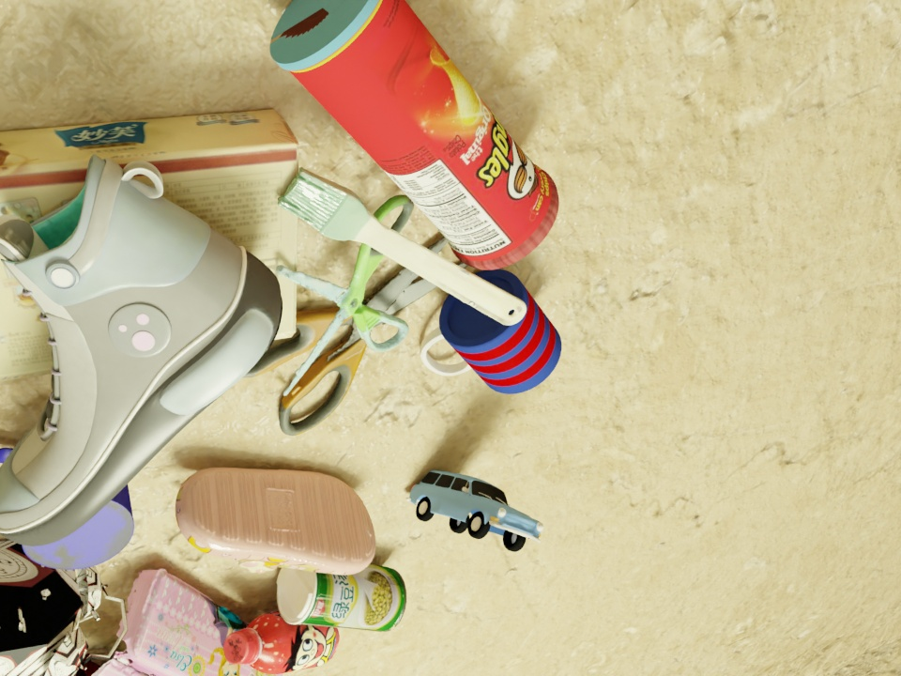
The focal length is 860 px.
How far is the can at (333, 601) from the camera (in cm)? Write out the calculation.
Edge pixels: (276, 597), (406, 597)
Real size across the view ≈ 13.1 cm
Size in the image = 406 − 276 = 130 px
Depth = focal length × real size / size in the image = 860 × 13.1 / 130 = 86.7 cm
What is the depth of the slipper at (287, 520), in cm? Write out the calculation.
Edge pixels: (175, 502), (373, 529)
Real size across the view ≈ 17.8 cm
Size in the image = √((373 − 175)² + (529 − 502)²) = 200 px
Depth = focal length × real size / size in the image = 860 × 17.8 / 200 = 76.5 cm
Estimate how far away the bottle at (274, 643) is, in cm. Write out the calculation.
Edge pixels: (229, 633), (330, 658)
Real size across the view ≈ 10.5 cm
Size in the image = √((330 − 229)² + (658 − 633)²) = 104 px
Depth = focal length × real size / size in the image = 860 × 10.5 / 104 = 86.8 cm
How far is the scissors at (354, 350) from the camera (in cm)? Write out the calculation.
Edge pixels: (438, 236), (281, 430)
Real size across the view ≈ 20.2 cm
Size in the image = √((438 − 281)² + (430 − 236)²) = 250 px
Depth = focal length × real size / size in the image = 860 × 20.2 / 250 = 69.5 cm
